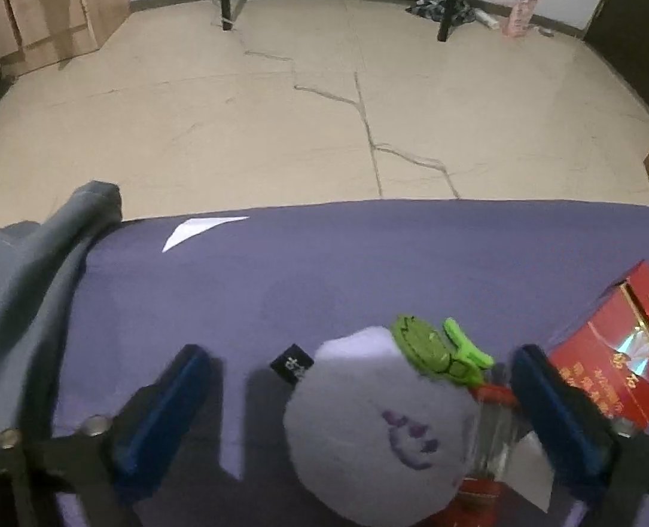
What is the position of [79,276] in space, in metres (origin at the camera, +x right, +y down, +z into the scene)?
(-0.114, 0.008, 0.141)

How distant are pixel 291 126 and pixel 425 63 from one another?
1.864ft

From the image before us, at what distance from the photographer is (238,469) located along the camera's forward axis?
0.112 m

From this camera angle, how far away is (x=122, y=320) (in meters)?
0.135

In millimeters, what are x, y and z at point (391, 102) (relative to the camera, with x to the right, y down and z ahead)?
(180, -445, 931)

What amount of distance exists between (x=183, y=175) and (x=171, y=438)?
78.0cm

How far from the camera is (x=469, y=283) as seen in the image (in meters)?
0.151

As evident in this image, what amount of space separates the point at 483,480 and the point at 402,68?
1.172 metres

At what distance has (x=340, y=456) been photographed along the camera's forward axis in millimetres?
112

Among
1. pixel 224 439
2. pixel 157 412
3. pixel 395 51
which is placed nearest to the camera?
pixel 157 412

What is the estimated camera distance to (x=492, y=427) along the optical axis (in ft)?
0.367

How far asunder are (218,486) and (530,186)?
0.927 meters

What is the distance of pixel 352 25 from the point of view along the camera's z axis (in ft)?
3.823

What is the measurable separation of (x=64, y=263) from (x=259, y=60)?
1089mm

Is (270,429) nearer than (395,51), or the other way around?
(270,429)

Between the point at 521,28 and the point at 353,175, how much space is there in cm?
125.0

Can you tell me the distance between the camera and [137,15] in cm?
121.9

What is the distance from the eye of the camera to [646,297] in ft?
0.365

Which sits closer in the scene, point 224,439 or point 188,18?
point 224,439

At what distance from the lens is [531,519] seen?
3.91 inches

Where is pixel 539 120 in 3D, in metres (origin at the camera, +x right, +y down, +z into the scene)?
(0.675, -0.449, 0.953)

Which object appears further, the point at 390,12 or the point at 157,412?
the point at 390,12

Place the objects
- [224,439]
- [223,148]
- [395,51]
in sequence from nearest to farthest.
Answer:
[224,439] < [223,148] < [395,51]
